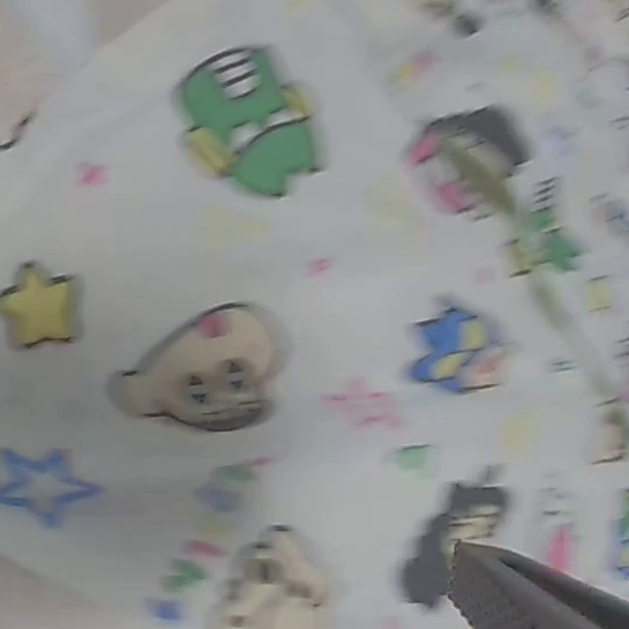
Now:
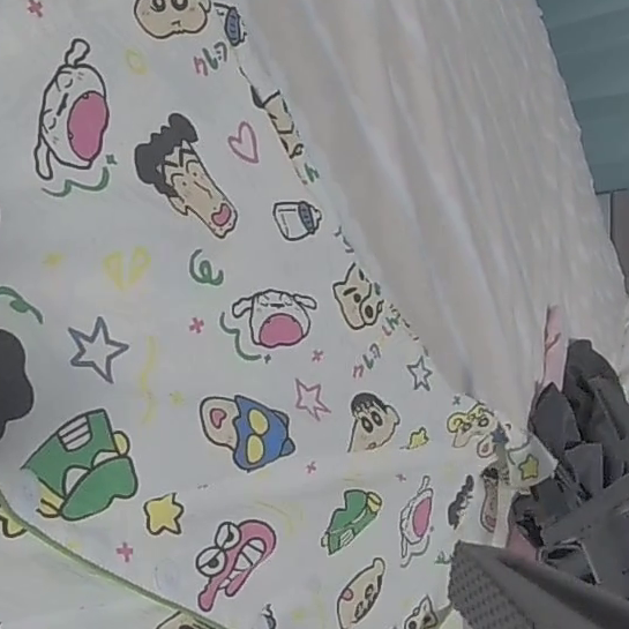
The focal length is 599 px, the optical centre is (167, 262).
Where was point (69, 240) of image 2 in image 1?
[510, 52]
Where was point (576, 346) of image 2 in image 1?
out of view
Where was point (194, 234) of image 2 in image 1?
[578, 65]
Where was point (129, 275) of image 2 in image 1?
[549, 88]
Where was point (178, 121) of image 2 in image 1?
out of view
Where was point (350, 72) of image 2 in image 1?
out of view
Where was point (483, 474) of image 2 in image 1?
out of view
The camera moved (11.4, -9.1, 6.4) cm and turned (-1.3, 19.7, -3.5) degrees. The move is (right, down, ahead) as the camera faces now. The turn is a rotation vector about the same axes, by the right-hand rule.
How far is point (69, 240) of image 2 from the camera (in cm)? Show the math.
In image 1: (510, 52)
Lens distortion: too large to triangulate
Depth ≈ 23.1 cm
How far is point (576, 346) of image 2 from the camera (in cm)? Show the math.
In image 1: out of view, so can't triangulate
Depth ≈ 79.3 cm
